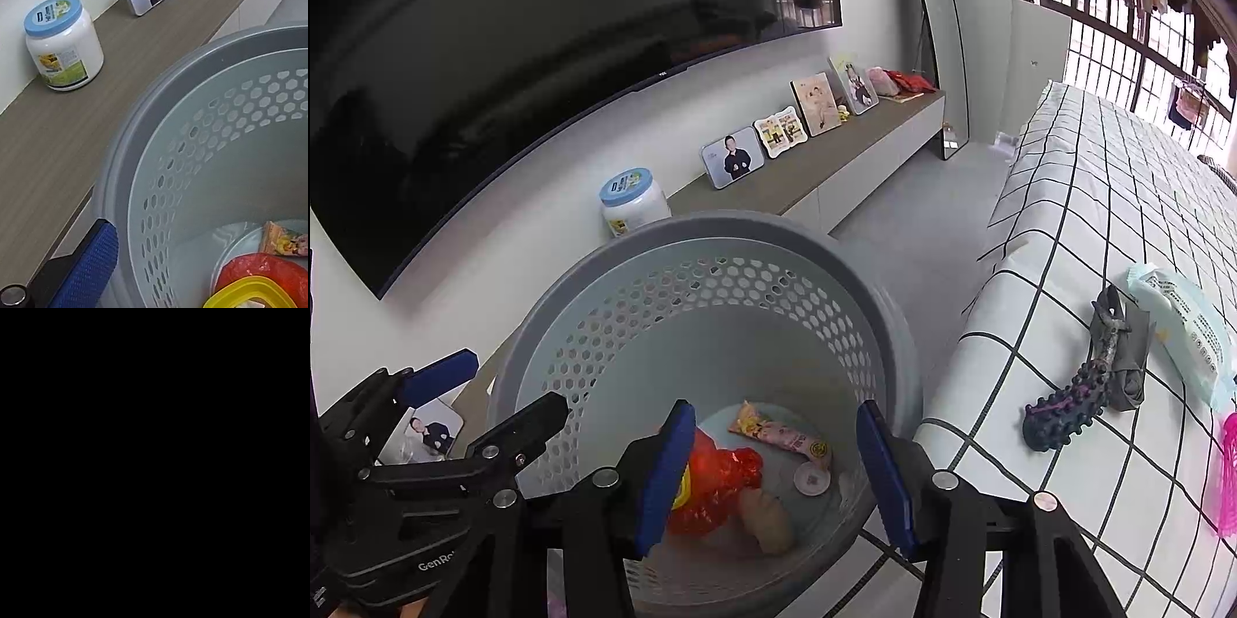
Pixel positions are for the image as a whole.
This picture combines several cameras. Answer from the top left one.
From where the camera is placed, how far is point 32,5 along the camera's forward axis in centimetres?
69.0

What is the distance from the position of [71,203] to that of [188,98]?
39.8 centimetres

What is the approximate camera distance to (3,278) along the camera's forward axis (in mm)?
515

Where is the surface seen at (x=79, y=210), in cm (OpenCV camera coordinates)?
(-12.3, 9.0, 56.5)

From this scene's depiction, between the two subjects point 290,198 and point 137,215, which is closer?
point 137,215

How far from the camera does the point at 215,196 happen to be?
0.987ft

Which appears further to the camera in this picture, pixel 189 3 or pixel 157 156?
pixel 189 3

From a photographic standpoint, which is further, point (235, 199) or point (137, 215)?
point (235, 199)

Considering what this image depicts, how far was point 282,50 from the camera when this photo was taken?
22.8 centimetres

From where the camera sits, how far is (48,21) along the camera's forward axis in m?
0.62

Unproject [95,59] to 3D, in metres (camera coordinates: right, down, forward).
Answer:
(-0.125, -0.189, 0.711)

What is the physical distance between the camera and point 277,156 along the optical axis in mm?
300

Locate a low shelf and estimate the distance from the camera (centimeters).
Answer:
(53,147), 64.3 centimeters

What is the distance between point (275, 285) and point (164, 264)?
0.09m

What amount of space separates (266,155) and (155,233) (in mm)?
132

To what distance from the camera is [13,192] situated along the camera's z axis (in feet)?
1.98

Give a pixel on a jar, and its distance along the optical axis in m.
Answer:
(62, 42), 0.630 m

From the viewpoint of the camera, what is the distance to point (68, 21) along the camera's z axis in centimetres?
61.9

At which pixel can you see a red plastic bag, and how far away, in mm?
[297,286], 252 mm

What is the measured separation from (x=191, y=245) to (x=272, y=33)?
0.18 metres
